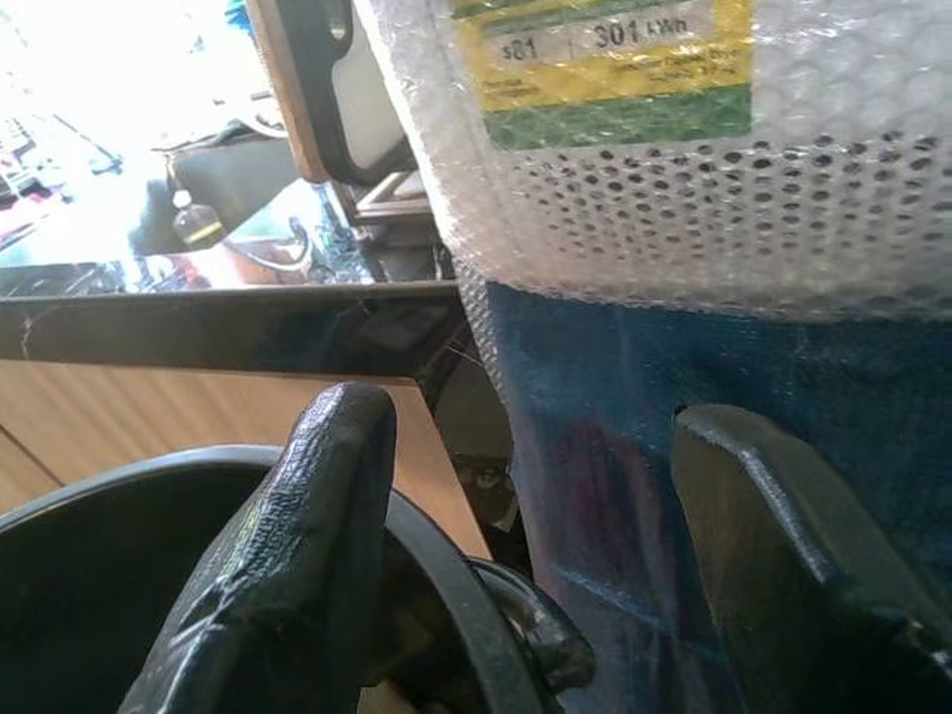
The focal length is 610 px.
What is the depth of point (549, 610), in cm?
14.8
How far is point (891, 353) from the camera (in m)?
0.197
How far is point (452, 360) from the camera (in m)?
0.466
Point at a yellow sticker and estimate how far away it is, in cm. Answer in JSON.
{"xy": [583, 73], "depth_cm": 16.9}
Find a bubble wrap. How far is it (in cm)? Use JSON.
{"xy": [814, 211], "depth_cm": 17.2}
